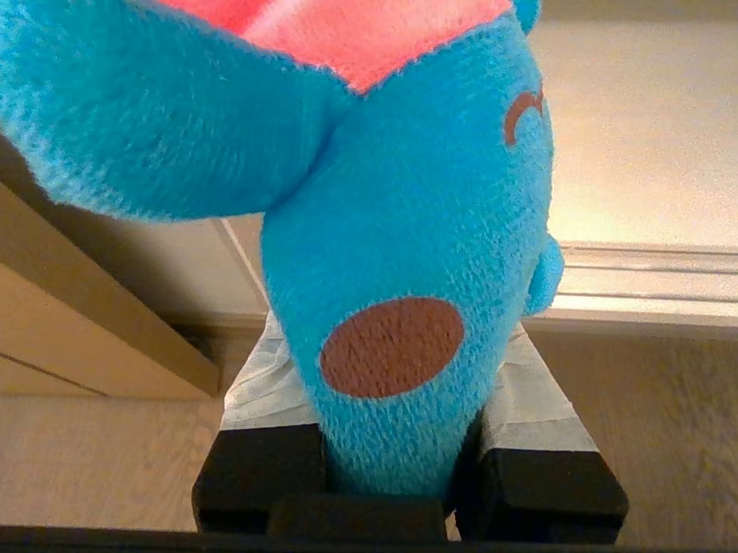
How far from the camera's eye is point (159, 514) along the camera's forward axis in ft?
2.098

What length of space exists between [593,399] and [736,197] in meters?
0.356

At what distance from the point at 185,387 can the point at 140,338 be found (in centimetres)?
17.3

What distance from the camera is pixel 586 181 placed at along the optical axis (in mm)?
754

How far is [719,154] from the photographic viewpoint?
0.772 meters

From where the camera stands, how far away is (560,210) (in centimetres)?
73.4

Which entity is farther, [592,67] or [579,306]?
[592,67]

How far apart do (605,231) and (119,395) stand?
0.716 m

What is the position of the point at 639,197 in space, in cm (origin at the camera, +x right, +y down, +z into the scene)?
(38.8, -11.3, 74.3)

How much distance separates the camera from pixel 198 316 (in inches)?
26.93

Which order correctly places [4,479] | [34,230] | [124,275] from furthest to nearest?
[4,479], [124,275], [34,230]

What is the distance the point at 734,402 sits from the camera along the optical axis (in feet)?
2.306

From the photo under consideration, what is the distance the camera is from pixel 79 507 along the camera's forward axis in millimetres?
643

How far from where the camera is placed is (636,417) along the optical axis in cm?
69.4

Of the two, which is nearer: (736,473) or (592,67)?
(736,473)

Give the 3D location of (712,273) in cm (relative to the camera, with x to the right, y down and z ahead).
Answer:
(46.5, -0.3, 70.4)

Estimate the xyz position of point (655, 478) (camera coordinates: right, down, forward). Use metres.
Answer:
(0.370, 0.263, 0.662)

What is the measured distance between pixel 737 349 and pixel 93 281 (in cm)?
82.1

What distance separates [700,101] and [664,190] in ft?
0.616

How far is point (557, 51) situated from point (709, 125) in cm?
26.0

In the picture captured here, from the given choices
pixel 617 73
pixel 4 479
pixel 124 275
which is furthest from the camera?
pixel 617 73

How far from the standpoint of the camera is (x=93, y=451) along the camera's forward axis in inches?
26.47

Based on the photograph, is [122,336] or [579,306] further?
[579,306]
